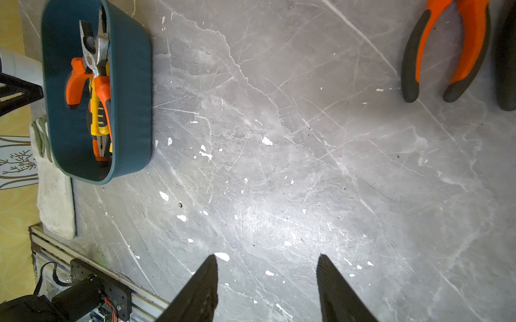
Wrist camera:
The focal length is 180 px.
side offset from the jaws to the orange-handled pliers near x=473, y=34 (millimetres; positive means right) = 171
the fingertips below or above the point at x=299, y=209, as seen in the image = below
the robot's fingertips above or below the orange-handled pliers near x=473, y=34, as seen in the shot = below
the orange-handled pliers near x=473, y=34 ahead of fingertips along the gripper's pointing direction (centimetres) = 11.5
